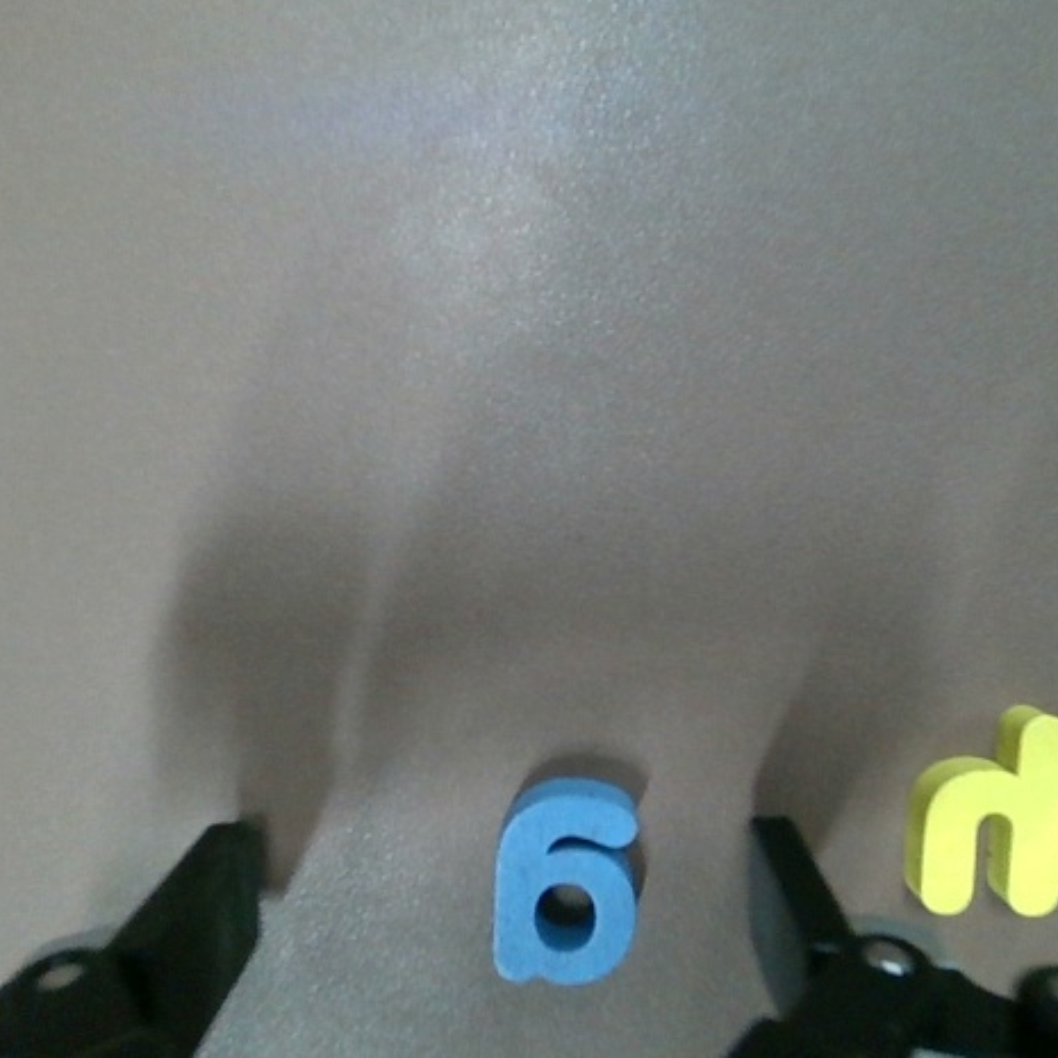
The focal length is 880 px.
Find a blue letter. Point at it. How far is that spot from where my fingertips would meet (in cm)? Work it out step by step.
Where the fingertips would meet: at (504, 836), depth ~ 16.4 cm
Blue letter: at (567, 879), depth ~ 14.2 cm
Forward = object depth - fingertip depth = 14.2 - 16.4 = -2.2 cm
Right of the fingertips ~ 1.2 cm
Down from the fingertips ~ -0.1 cm
Distance = sqrt(forward**2 + right**2 + down**2) = sqrt((-2.2)**2 + 1.2**2 + (-0.1)**2) = 2.5 cm
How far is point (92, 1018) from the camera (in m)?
0.096
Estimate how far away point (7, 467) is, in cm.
14.5
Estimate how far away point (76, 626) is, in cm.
14.7
